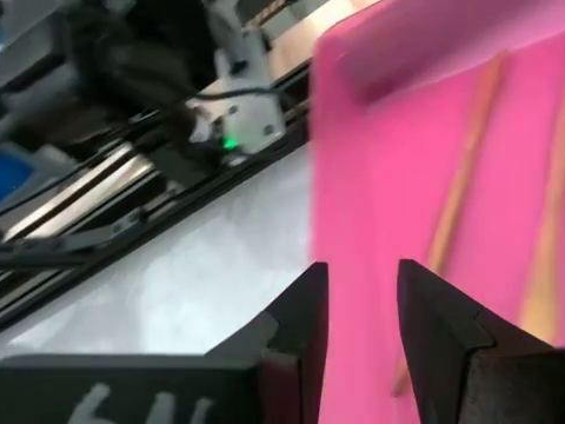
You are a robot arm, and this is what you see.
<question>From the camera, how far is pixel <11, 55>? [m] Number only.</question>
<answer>0.242</answer>
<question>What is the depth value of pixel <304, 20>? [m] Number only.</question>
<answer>0.396</answer>
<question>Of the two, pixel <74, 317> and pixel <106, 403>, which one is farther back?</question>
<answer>pixel <74, 317></answer>
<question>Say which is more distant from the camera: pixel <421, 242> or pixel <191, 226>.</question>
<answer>pixel <191, 226></answer>
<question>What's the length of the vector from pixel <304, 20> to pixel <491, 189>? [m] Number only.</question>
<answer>0.288</answer>
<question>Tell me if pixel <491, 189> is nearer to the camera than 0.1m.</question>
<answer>nope</answer>
